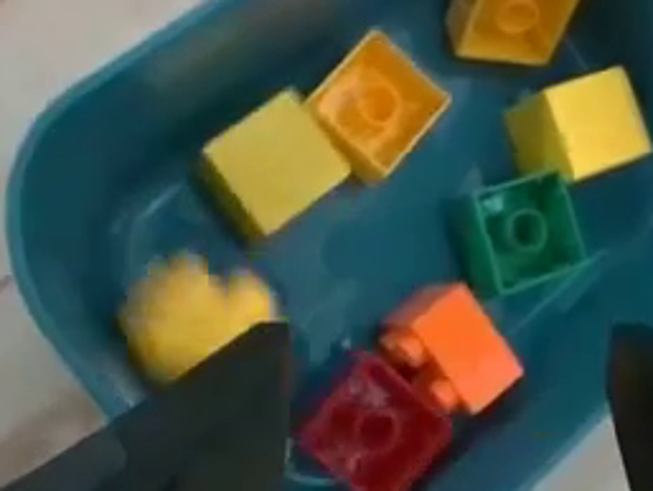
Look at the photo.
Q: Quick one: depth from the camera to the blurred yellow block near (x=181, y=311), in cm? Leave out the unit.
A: 20.8
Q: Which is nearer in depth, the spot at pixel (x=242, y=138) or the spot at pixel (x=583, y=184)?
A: spot at pixel (x=242, y=138)
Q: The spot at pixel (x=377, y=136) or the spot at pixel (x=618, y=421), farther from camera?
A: spot at pixel (x=377, y=136)
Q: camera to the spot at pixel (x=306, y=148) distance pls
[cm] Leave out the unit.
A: 22.5
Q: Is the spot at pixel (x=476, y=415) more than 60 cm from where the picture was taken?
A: No.
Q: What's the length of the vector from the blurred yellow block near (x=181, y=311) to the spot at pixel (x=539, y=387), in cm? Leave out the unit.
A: 11.0
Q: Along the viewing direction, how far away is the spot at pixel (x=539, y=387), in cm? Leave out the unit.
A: 24.5
